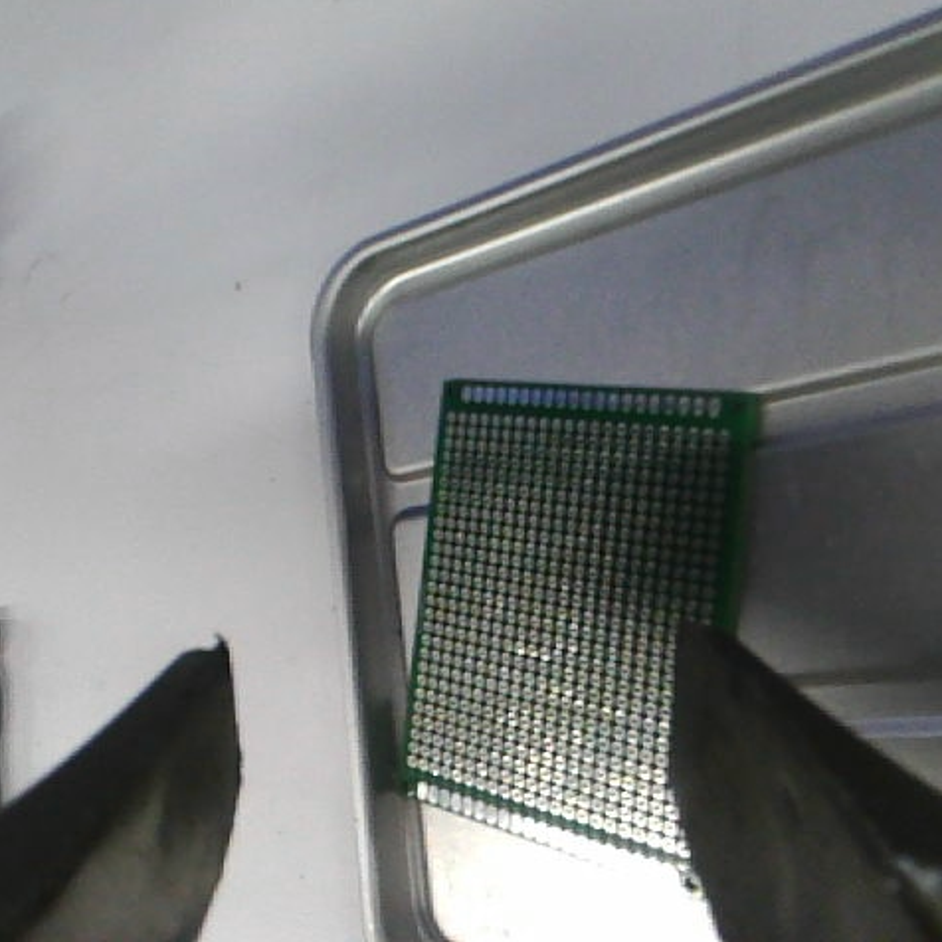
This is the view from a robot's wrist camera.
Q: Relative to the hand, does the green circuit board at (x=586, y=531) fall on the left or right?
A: Right, that's it.
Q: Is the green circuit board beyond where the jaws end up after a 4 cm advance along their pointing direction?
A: yes
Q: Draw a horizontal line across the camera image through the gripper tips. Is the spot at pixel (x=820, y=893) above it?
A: No.
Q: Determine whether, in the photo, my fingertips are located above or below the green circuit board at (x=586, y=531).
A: In the photo, the fingertips are below the green circuit board at (x=586, y=531).
